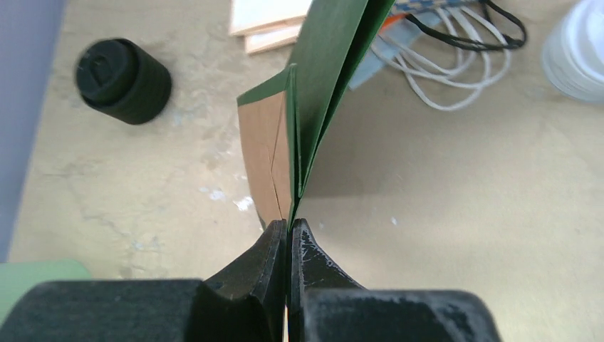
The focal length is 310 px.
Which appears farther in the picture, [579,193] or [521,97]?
[521,97]

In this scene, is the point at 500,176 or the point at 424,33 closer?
the point at 500,176

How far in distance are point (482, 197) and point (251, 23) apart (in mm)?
308

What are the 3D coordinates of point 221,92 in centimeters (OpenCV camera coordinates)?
(-10.3, -9.8, 36.9)

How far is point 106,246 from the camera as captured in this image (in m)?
0.361

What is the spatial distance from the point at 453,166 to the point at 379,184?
0.238 ft

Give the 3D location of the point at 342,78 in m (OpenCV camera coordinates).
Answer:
(0.014, -0.039, 0.123)

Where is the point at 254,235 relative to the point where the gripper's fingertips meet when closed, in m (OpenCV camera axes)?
(-0.047, 0.040, 0.176)

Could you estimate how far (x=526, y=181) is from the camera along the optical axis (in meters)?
0.278

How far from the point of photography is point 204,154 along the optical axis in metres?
0.357

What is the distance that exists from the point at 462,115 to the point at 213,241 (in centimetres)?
29.0

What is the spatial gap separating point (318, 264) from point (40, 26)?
59.9 cm

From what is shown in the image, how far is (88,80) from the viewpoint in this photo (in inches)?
13.20

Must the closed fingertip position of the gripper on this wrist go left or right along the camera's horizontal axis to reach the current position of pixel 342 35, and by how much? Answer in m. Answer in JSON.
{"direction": "right", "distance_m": 0.023}

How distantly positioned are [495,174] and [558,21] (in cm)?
16.8

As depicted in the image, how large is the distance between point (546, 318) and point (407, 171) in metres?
0.167

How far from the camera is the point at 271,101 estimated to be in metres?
0.152

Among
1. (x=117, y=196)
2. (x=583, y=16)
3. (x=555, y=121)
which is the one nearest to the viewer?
(x=583, y=16)

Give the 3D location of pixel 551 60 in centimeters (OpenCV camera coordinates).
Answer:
(22.4, -10.4, 27.7)

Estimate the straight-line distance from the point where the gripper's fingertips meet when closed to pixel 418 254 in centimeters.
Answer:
18.4

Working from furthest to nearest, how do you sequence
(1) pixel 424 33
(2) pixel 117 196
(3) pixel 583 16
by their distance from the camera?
(2) pixel 117 196, (1) pixel 424 33, (3) pixel 583 16

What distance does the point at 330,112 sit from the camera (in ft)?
0.401

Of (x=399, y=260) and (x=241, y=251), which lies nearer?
(x=399, y=260)

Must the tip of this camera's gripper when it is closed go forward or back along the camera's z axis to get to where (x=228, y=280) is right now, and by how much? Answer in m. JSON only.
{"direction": "back", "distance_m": 0.073}

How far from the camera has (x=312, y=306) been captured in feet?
0.104

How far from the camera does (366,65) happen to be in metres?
0.328

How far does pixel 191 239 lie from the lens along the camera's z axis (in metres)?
0.338
